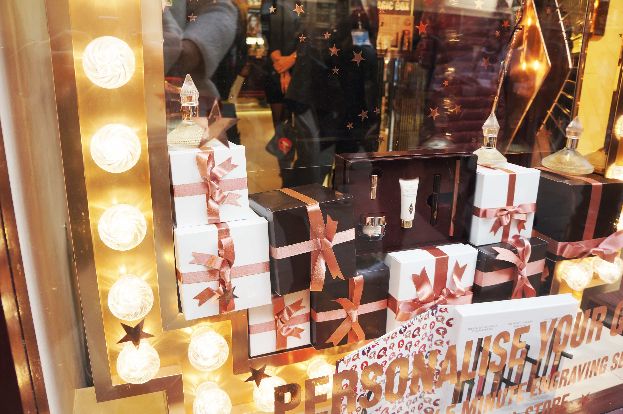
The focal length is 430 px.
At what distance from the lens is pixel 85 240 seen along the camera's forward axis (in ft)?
2.23

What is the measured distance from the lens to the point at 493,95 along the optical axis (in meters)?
1.02

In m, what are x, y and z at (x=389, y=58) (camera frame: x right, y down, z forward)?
(0.17, -0.32, 0.92)

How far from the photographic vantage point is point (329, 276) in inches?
30.2

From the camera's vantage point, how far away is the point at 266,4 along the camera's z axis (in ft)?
2.66

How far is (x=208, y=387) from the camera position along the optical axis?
79 centimetres

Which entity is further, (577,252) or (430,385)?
(577,252)

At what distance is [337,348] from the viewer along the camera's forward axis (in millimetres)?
857

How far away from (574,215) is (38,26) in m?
1.11

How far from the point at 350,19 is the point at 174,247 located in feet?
1.87

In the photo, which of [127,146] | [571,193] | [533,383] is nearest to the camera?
[127,146]

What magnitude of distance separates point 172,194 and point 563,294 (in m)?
0.76

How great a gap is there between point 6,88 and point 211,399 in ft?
1.93

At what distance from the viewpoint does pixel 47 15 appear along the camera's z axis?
59 cm

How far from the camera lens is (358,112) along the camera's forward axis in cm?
93

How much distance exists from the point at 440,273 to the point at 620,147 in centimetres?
65

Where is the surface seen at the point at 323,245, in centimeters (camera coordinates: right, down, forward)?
(2, 7, 74)

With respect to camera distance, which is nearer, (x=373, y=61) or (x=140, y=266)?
(x=140, y=266)

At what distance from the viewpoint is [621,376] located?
3.01 feet

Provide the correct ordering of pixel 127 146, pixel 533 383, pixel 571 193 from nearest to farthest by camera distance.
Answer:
1. pixel 127 146
2. pixel 533 383
3. pixel 571 193

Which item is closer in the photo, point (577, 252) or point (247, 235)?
point (247, 235)

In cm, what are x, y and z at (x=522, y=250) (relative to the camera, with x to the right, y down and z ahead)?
(44, 9, 89)

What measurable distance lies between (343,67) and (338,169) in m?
0.22
